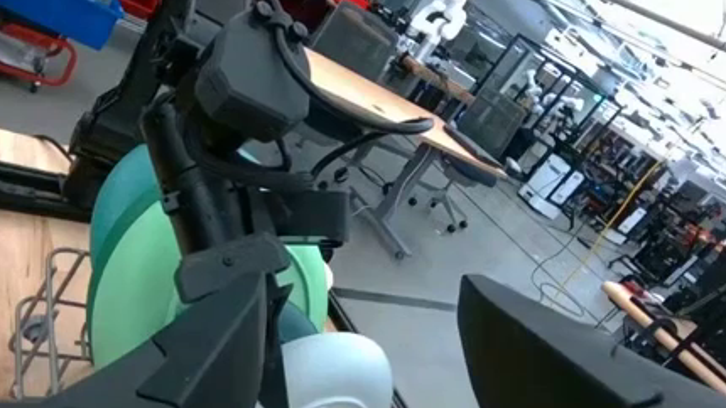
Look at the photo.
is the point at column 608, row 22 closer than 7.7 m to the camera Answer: Yes
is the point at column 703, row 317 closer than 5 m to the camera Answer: Yes
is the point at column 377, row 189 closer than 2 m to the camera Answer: No
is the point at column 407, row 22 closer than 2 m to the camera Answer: No
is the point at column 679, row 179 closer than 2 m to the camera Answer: No
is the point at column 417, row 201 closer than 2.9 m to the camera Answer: No
